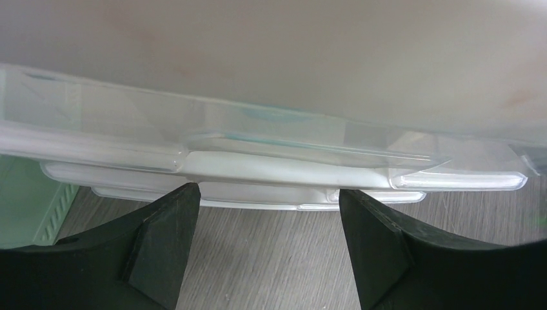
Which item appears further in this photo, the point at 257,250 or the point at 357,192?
the point at 257,250

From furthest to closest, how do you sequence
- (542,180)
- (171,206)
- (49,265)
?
(542,180) → (171,206) → (49,265)

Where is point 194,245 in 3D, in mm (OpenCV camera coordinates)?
(-61, 69, 214)

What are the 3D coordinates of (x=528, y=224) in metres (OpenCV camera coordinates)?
(0.288, 0.078, 0.312)

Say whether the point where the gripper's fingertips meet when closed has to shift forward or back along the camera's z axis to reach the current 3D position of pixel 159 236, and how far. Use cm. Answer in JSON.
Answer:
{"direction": "back", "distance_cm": 5.2}

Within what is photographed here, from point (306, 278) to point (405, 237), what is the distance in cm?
17.2

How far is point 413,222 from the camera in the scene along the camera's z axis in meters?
0.09

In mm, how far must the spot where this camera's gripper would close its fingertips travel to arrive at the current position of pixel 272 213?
93

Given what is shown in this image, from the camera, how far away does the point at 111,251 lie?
6.9 centimetres

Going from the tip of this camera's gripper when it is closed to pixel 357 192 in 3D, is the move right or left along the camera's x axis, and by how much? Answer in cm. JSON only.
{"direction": "right", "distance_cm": 4.2}

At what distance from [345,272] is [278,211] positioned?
7.9 cm

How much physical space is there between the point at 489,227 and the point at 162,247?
1.113 ft

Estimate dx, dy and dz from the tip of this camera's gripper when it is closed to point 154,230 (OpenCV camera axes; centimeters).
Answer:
(-3.7, 0.7, -5.6)

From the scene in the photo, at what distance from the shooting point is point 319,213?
0.25m

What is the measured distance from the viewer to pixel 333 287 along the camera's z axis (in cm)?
23.5

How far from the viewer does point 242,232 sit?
0.23m

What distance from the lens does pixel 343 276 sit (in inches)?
9.45

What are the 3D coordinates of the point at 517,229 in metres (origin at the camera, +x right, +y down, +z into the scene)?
(0.270, 0.082, 0.305)

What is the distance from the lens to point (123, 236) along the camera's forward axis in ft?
0.25

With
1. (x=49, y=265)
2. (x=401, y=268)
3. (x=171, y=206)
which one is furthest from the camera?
(x=171, y=206)

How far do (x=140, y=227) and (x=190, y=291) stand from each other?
0.474 feet

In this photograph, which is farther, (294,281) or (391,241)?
(294,281)

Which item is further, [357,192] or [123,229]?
[357,192]

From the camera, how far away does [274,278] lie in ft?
0.74

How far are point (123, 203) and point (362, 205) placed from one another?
0.581 ft

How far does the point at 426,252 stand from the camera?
66 millimetres

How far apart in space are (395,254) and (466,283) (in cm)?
2.9
